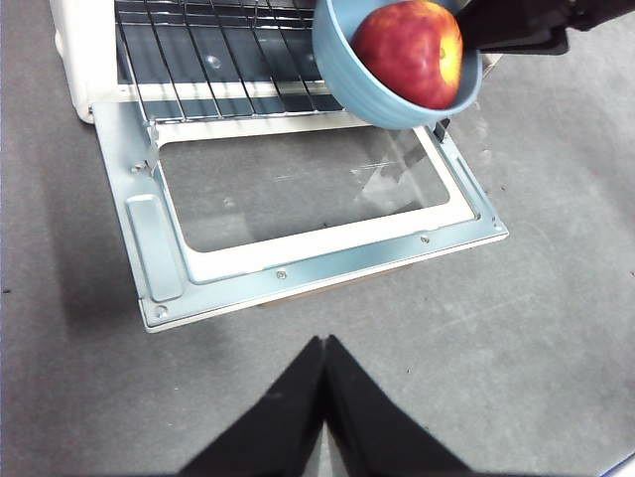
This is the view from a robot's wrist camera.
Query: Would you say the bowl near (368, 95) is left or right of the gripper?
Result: right
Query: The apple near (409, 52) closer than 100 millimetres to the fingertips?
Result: no
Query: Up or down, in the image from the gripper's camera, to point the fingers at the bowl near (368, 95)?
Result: up
